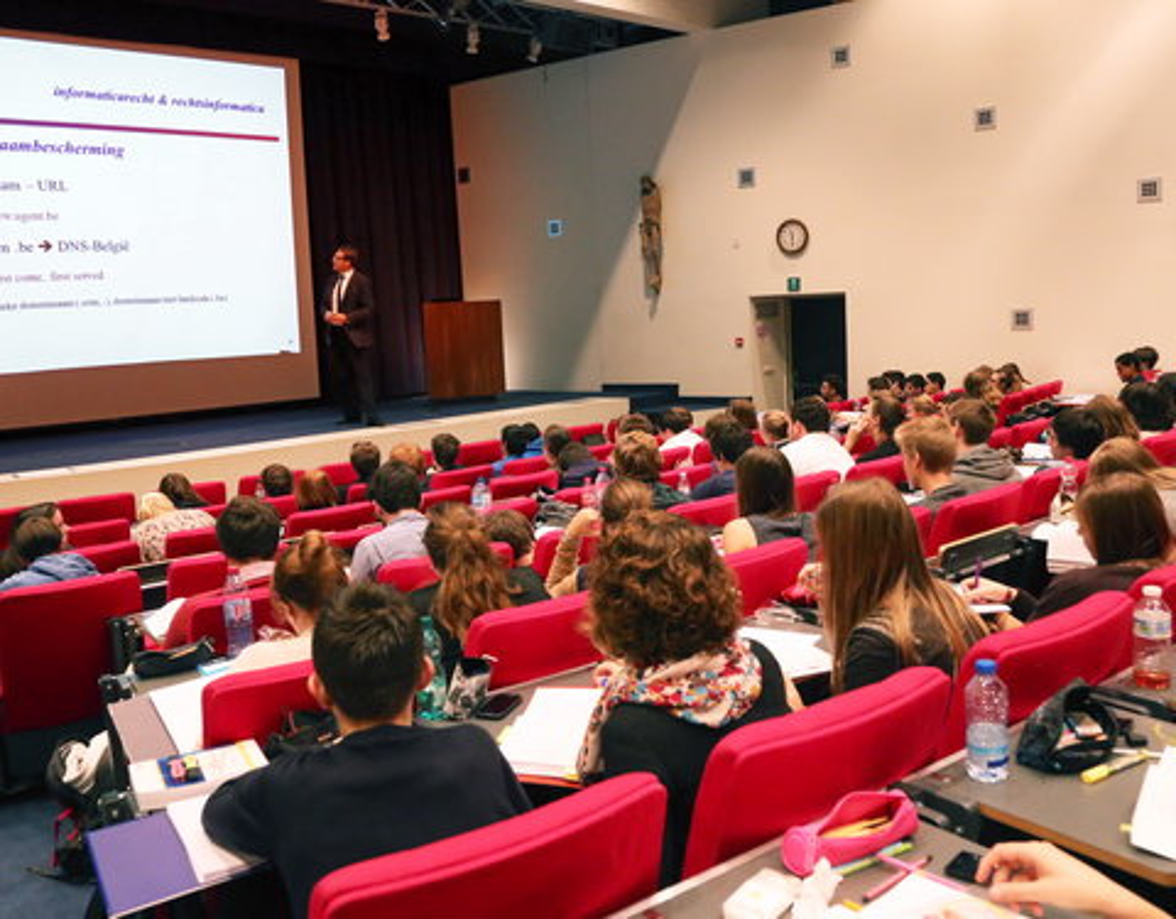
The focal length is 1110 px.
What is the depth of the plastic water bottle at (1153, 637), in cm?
262.1
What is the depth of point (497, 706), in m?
2.770
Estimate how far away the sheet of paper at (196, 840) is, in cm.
200.6
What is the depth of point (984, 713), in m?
2.186
